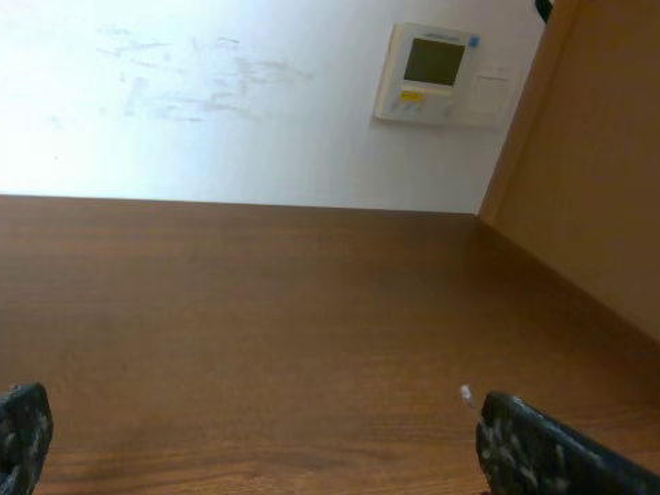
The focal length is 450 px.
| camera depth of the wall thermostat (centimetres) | 63.3 |
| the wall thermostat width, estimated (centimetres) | 12.6 |
